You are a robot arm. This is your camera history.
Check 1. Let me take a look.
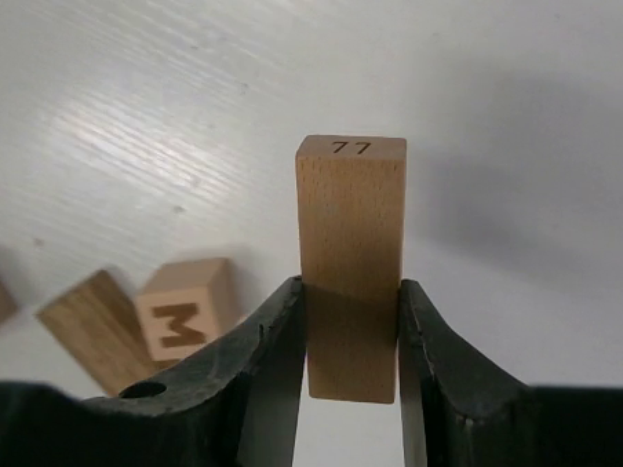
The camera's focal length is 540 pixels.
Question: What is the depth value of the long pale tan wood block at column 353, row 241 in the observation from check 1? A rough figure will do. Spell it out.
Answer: Five inches.

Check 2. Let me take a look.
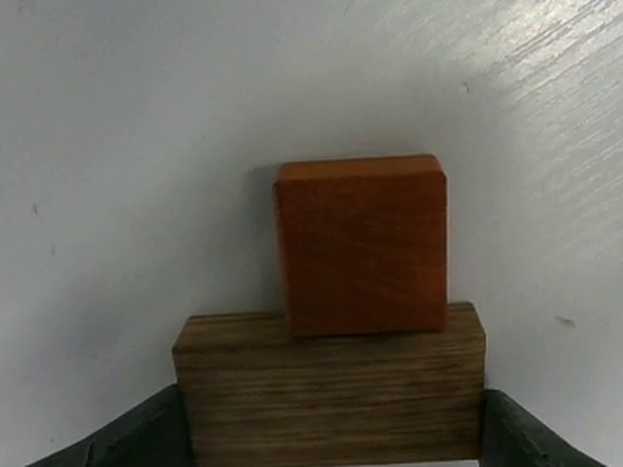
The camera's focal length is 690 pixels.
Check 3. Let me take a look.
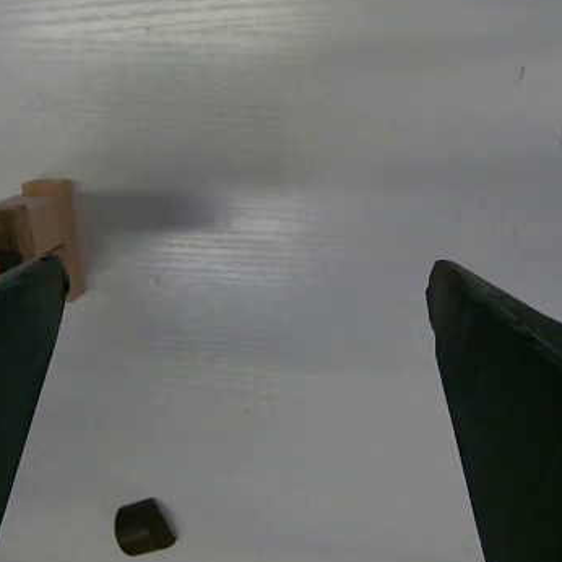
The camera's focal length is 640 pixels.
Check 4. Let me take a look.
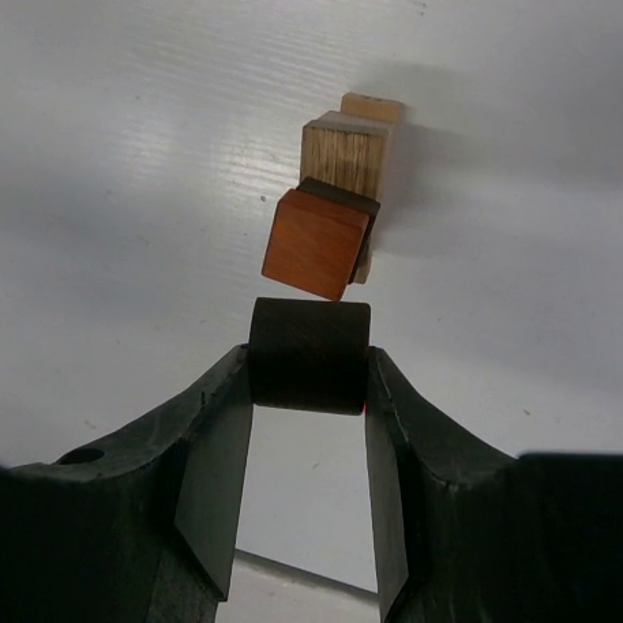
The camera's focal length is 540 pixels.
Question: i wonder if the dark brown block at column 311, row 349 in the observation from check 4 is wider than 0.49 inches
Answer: Yes.

